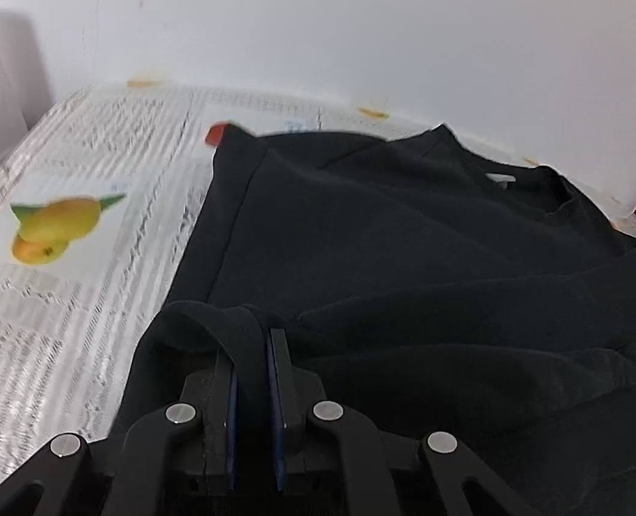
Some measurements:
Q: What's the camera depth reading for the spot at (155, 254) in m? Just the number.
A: 0.20
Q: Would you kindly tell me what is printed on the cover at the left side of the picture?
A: Yellow fruit with green leaves
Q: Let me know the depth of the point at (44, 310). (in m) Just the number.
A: 0.15
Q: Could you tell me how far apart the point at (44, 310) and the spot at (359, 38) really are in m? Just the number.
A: 0.35
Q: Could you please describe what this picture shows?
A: A black two-fingered gripper is pinching part of a dark garment that lies on a white, textured cover printed with fruit, next to a pale wall.
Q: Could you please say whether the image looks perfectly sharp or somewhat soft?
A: Somewhat soft
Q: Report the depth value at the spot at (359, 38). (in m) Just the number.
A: 0.32
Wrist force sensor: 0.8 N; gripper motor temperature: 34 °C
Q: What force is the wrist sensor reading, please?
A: 0.8 N
